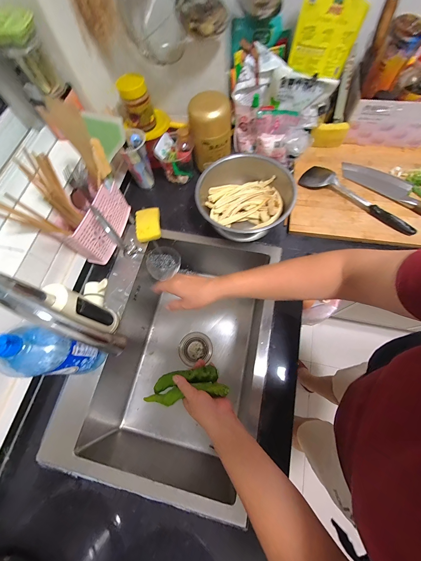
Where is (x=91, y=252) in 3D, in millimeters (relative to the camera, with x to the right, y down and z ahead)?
(-285, -67, 545)

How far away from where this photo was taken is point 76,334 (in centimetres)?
24.2

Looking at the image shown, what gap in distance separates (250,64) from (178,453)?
3.308 ft

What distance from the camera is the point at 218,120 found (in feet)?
1.829

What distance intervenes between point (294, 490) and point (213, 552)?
31.5 centimetres

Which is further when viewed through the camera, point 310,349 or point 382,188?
point 310,349

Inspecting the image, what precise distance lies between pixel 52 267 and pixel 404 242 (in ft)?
2.811

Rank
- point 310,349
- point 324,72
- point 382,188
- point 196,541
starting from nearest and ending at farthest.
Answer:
1. point 196,541
2. point 324,72
3. point 382,188
4. point 310,349

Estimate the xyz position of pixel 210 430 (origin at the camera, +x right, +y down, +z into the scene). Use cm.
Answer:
(0.0, 24.8, 37.4)

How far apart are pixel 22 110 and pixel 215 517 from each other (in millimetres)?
949

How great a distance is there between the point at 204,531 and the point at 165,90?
1.097m

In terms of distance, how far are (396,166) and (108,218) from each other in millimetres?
812

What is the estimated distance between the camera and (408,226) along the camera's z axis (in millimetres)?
569

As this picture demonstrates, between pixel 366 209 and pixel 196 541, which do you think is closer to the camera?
pixel 196 541

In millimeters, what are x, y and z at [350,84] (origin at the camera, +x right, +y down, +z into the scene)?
(353, -492, 570)

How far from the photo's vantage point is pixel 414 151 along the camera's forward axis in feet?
2.168

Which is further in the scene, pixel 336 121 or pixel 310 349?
pixel 310 349

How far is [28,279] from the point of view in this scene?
483 mm

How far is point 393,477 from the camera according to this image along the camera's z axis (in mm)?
217

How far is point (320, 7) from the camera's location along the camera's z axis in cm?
47.2

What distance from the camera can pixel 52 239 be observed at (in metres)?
0.511

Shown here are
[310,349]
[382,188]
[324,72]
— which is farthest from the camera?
[310,349]

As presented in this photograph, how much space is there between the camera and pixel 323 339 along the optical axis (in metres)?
1.180
